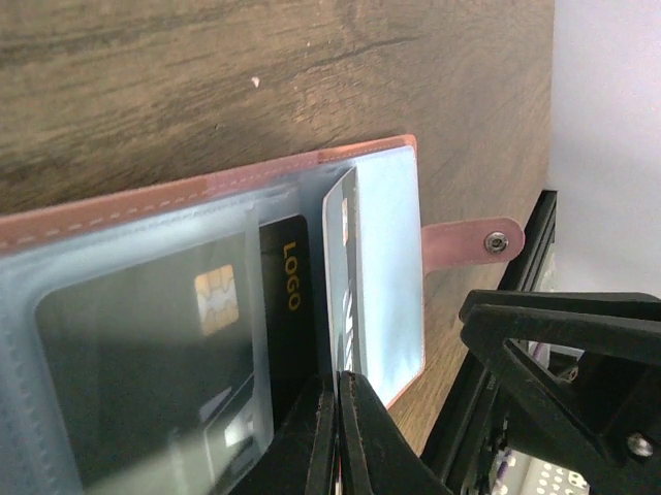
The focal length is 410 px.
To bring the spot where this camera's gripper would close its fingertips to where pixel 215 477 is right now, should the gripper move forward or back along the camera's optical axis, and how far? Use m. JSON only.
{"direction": "back", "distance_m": 0.017}

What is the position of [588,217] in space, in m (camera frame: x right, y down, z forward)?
(0.328, -0.044, 0.519)

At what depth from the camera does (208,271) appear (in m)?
0.072

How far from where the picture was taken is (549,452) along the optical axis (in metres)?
0.284

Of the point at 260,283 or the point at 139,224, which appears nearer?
the point at 139,224

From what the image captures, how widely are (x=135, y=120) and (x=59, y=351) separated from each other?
1.59 inches

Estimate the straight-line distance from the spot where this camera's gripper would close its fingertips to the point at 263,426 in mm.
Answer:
18

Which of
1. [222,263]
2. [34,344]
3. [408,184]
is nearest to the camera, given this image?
[34,344]

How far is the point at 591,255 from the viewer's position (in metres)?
0.544

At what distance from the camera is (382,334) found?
0.137 m

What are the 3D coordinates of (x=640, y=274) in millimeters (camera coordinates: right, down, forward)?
(399, 31, 522)

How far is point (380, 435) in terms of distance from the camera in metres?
0.063

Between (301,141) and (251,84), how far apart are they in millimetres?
21

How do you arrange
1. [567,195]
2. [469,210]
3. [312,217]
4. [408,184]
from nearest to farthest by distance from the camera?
[312,217] < [408,184] < [469,210] < [567,195]

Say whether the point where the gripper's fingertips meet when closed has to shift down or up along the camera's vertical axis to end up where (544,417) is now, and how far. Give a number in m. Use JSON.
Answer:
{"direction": "down", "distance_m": 0.025}

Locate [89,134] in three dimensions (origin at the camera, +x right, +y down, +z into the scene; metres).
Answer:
(-0.040, -0.019, 0.065)

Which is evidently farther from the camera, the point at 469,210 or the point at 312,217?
the point at 469,210

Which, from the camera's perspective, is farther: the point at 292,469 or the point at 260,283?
the point at 260,283

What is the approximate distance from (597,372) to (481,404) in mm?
143

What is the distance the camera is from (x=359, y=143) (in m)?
0.131

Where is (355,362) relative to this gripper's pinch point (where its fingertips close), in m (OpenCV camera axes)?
(0.006, -0.001, 0.026)

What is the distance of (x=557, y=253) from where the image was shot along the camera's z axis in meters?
0.568

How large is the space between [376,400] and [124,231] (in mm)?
53

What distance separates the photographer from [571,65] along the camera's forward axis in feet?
1.449

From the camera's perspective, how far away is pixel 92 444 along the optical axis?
5.8cm

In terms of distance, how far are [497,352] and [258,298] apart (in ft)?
0.343

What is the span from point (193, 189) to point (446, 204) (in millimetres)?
151
